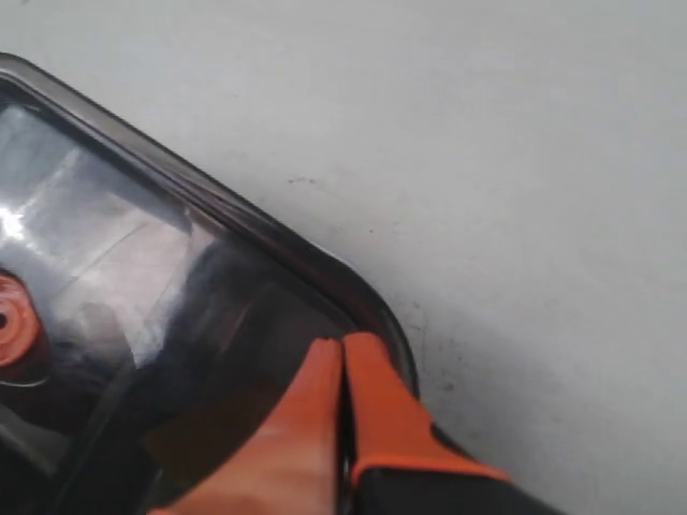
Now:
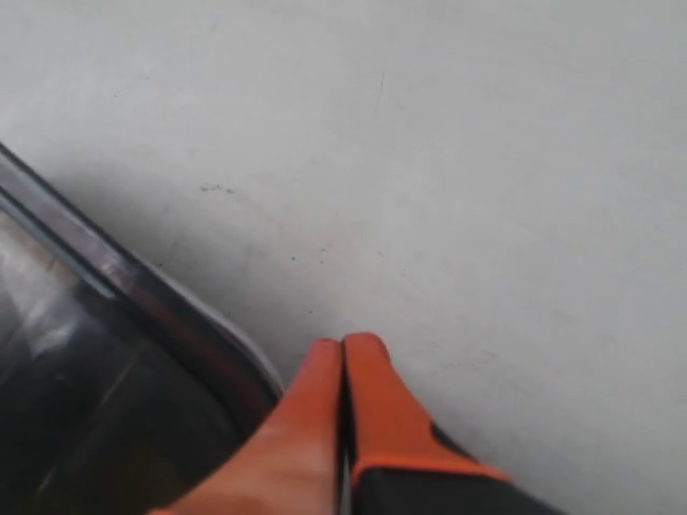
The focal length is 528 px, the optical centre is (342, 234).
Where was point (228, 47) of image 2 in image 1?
[301, 68]
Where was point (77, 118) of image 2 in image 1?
[185, 134]
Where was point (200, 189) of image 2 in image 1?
[287, 182]
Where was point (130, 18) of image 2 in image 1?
[221, 52]
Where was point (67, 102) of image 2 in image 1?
[176, 122]
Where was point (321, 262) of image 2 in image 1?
[391, 233]
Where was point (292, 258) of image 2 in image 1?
[367, 232]
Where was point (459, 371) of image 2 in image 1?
[515, 314]
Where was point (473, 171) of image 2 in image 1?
[513, 150]
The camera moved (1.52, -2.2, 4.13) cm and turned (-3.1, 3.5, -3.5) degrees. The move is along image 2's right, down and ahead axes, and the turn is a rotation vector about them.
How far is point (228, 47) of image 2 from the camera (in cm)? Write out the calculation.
Match in image 1: (301, 68)
Lens distortion: small
With the camera's turn undone = (301, 68) rotated by (3.1, -3.5, 3.5) degrees = (279, 32)
Shift in x = 279 - 228 = 51 px
Pixels from centre = 279 - 342 = -63 px
Depth = (focal length * move right - pixels from centre * move ahead) / shift = (528 * 1.52 - (-63) * 4.13) / 51 = (802.56 - (-260.19)) / 51 = 1062.75 / 51 = 20.8 cm
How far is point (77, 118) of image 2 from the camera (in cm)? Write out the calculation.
Match in image 1: (185, 134)
Lens distortion: small
With the camera's turn undone = (185, 134) rotated by (3.1, -3.5, 3.5) degrees = (155, 91)
Shift in x = 155 - 77 = 78 px
Pixels from centre = 155 - 342 = -187 px
Depth = (focal length * move right - pixels from centre * move ahead) / shift = (528 * 1.52 - (-187) * 4.13) / 78 = (802.56 - (-772.31)) / 78 = 1574.87 / 78 = 20.2 cm
